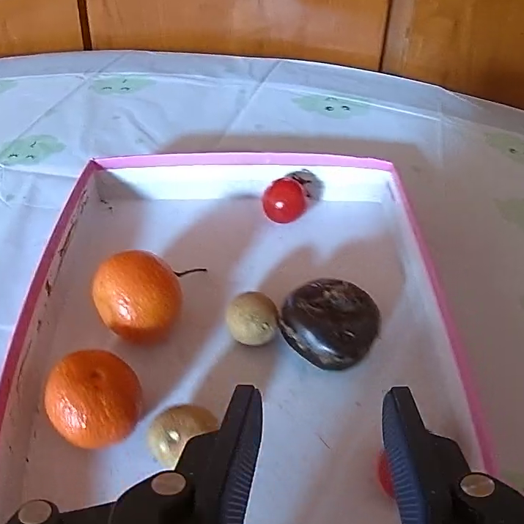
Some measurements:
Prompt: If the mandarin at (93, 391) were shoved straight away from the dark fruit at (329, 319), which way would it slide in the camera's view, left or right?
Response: Left

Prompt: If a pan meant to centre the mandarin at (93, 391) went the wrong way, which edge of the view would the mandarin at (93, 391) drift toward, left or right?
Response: Left

